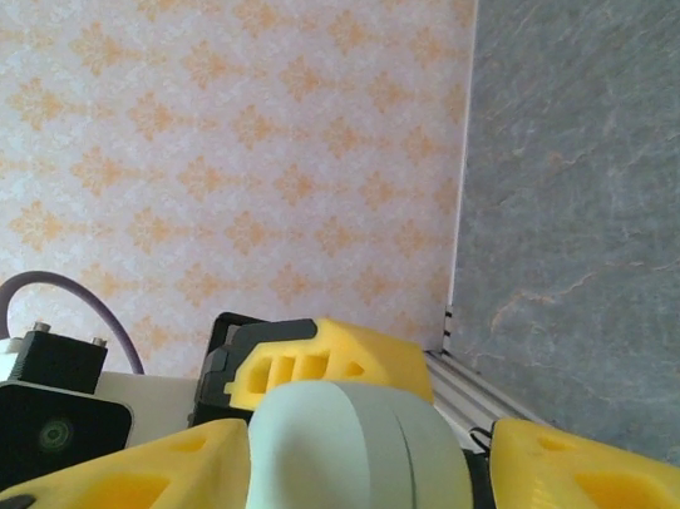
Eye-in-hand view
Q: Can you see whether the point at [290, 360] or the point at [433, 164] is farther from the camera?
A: the point at [433, 164]
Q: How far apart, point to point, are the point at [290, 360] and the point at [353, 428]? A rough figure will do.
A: 2 inches
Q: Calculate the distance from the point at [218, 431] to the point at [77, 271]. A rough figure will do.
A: 24 inches
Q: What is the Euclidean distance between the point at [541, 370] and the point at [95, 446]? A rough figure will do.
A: 19 inches
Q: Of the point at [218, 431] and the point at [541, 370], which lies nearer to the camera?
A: the point at [218, 431]
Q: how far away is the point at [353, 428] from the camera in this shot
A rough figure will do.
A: 3 inches
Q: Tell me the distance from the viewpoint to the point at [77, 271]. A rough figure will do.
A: 25 inches
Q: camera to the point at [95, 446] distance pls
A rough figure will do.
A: 6 inches
